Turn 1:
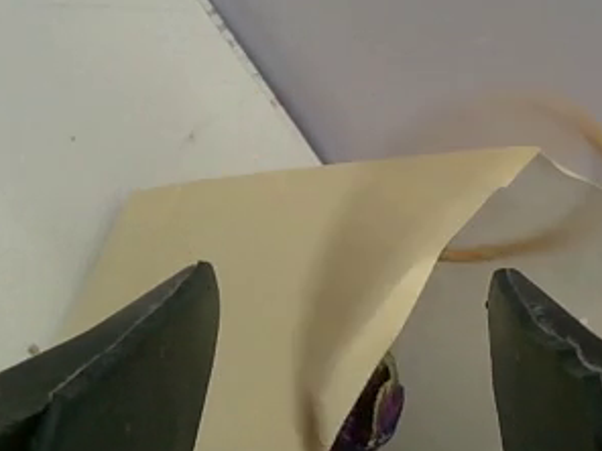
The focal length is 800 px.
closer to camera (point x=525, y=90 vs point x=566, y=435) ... point x=566, y=435
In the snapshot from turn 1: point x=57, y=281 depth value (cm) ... 45.5
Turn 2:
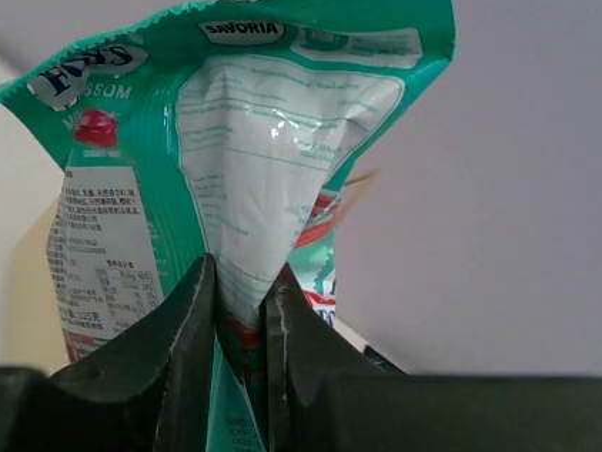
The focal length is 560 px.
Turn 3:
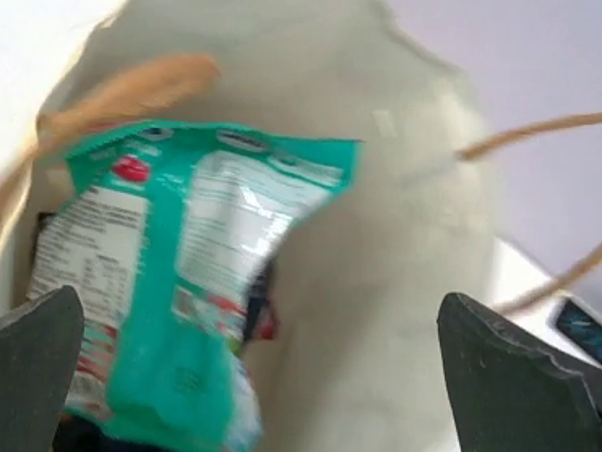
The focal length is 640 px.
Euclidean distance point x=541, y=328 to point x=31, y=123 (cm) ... 44.0
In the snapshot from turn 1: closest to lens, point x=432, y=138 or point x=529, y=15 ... point x=529, y=15
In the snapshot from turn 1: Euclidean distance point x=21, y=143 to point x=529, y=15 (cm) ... 29.2
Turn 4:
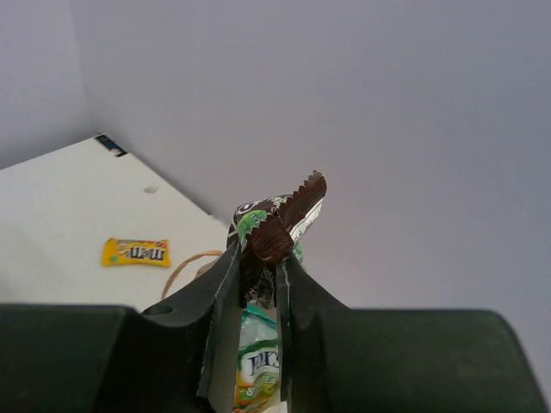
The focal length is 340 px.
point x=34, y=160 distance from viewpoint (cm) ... 84.4
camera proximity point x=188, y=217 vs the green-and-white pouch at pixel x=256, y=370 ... green-and-white pouch at pixel x=256, y=370
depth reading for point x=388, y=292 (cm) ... 64.1
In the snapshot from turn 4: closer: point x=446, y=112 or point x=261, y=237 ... point x=261, y=237
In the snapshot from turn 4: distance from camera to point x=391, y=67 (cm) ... 44.3
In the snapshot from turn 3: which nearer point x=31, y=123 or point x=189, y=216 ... point x=189, y=216
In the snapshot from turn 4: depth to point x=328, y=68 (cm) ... 49.3
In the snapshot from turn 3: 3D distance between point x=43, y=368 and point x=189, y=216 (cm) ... 11.7
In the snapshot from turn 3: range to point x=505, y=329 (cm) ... 11.9
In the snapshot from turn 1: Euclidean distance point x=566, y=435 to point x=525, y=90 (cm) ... 35.7
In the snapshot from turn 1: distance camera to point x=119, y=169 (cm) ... 49.1
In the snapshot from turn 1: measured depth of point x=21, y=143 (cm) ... 47.1
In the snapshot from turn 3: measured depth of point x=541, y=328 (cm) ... 53.9
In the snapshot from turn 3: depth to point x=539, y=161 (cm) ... 47.2
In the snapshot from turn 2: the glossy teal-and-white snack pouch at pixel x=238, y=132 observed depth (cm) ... 12.6
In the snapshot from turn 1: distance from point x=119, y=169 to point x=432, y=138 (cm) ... 19.2
